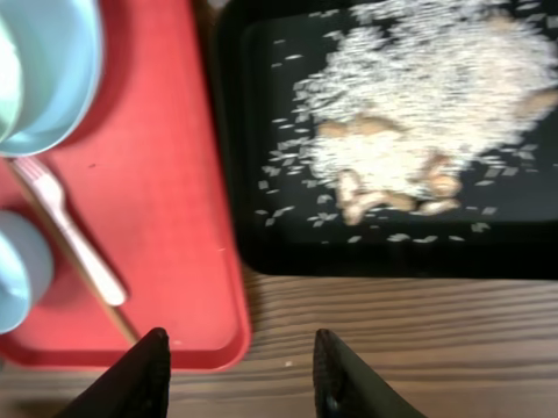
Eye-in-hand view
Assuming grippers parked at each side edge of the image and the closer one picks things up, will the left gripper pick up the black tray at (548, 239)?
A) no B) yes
A
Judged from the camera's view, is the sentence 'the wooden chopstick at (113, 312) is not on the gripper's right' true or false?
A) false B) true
B
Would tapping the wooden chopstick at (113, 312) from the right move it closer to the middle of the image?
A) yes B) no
B
